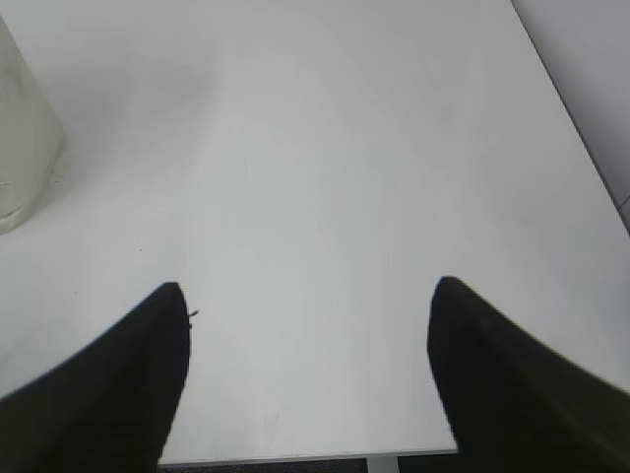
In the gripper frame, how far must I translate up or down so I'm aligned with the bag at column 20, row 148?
It's 3 centimeters down in the gripper's frame.
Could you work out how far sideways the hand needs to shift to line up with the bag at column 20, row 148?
My estimate is 22 centimeters left.
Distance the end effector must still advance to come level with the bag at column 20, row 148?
Approx. 27 centimeters.
